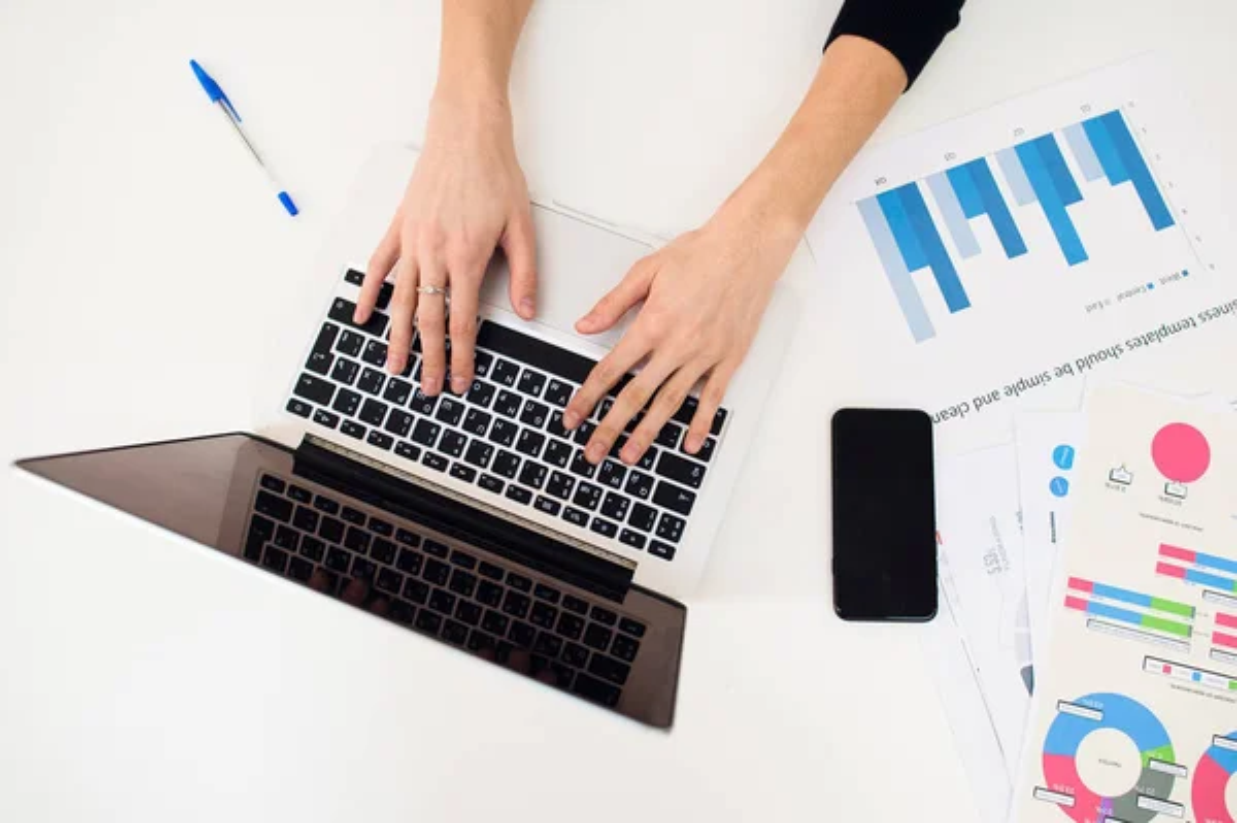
How far into the scene is the blue pen, counting from the camera?
A. 60.2 in
B. 34.7 in
B.
From this vantage point, how far off is the smartphone?
A. 15.3 in
B. 32.7 in
B.
How far is the laptop keyboard near <506, 428> away from the spot at pixel <289, 281>?
A. 7.3 in
B. 12.2 in
A.
depth of the laptop near <464, 475>
A. 17.9 in
B. 32.3 in
B.
